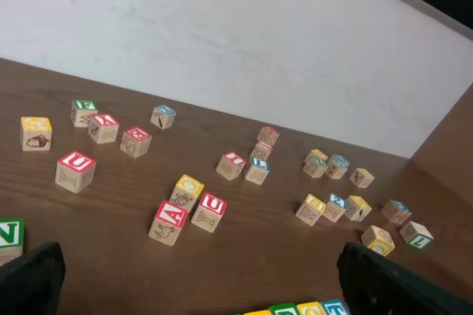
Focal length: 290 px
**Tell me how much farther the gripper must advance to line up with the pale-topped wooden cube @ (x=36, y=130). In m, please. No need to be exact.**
around 0.24 m

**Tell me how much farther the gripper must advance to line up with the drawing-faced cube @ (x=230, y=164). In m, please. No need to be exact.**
around 0.32 m

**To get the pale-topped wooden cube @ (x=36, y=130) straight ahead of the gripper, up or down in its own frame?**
down

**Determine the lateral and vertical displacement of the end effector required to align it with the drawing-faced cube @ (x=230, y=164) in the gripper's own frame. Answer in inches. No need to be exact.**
right by 2 in and down by 5 in

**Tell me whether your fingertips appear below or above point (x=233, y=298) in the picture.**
above

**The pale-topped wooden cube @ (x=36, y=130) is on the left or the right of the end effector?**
left

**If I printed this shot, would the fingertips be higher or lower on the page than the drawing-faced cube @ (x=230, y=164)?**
lower

